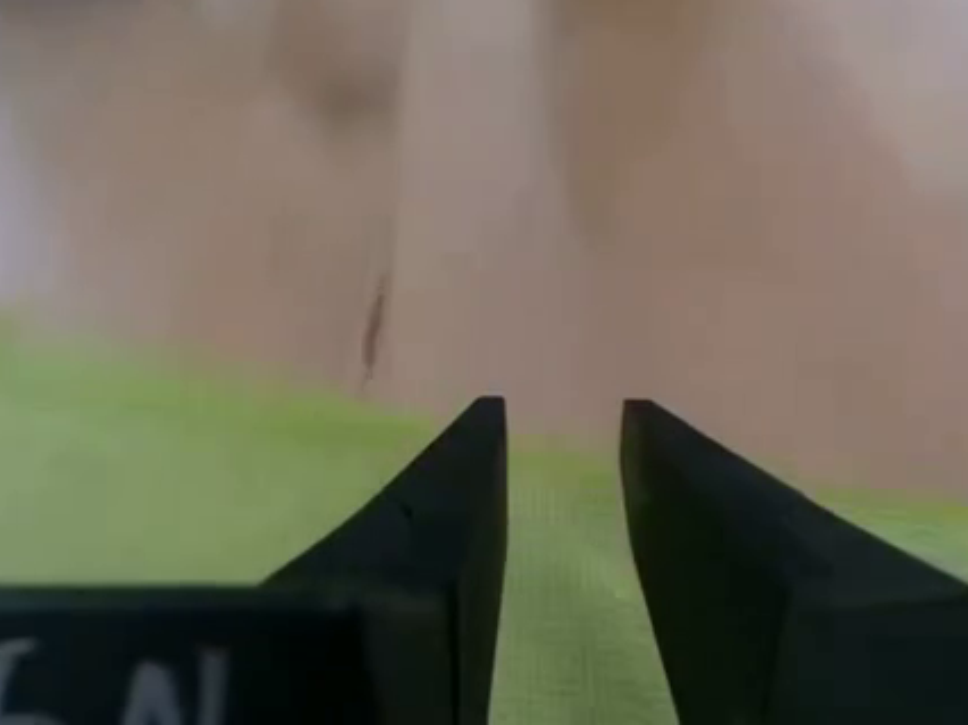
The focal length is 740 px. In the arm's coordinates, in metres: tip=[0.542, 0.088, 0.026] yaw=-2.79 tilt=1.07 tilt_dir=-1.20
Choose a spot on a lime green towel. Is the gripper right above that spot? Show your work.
Lime green towel: at (39, 462)
Going straight down, the gripper lands at: (571, 529)
Error right in the picture ≈ -0.101 m
Error up in the picture ≈ 0.013 m
Picture right, in the arm's axes = (cos(yaw), sin(yaw)) = (cos(-2.79), sin(-2.79)) = (-0.939, -0.344)
Picture up, in the arm's axes = (-sin(yaw), cos(yaw)) = (0.344, -0.939)
Move = error right · picture right + error up · picture up = -0.101 · (-0.939, -0.344) + 0.013 · (0.344, -0.939) = (0.099, 0.023) m
Goal = tip + move = (0.542, 0.088) + (0.099, 0.023) = (0.641, 0.111) m
Distance to move = √(0.099² + 0.023²) = 0.102 m
Lined up (within 0.02 m)? 0.102 ≥ 0.02, so no
